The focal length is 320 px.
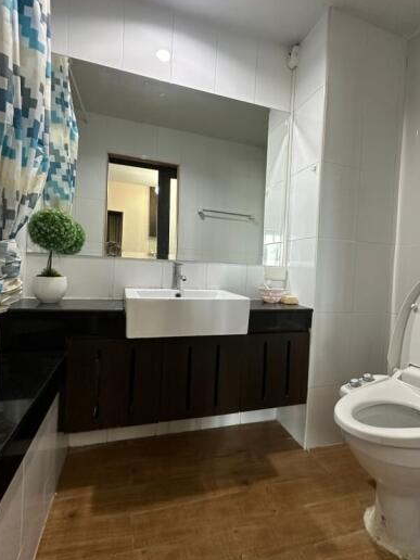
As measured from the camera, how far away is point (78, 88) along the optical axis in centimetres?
169

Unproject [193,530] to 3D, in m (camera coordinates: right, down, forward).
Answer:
(-0.06, 0.92, 1.21)

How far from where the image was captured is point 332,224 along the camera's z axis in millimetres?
1689

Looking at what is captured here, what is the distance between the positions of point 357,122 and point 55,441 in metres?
2.12

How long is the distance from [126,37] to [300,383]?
2.04m

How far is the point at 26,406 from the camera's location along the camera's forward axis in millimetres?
906

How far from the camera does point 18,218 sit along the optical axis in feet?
3.96

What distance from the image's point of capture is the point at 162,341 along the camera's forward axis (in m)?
1.46

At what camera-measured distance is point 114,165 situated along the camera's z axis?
5.85ft

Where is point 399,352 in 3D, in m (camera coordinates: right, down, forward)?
(0.88, 0.33, 1.44)

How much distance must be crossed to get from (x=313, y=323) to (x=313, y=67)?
143 centimetres

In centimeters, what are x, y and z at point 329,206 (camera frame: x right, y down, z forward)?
(65, -40, 168)

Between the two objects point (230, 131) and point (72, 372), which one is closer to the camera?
point (72, 372)

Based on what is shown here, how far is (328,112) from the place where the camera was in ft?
5.38

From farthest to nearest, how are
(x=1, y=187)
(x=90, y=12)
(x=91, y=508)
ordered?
1. (x=90, y=12)
2. (x=91, y=508)
3. (x=1, y=187)

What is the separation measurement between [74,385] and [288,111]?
192cm

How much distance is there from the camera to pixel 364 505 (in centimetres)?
132

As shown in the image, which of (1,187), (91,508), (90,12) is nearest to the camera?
(1,187)

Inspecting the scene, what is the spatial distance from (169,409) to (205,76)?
5.89 ft

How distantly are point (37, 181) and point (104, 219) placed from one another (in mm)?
495

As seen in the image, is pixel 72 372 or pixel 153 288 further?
pixel 153 288

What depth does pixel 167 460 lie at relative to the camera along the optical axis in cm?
161

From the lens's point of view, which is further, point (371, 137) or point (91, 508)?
point (371, 137)
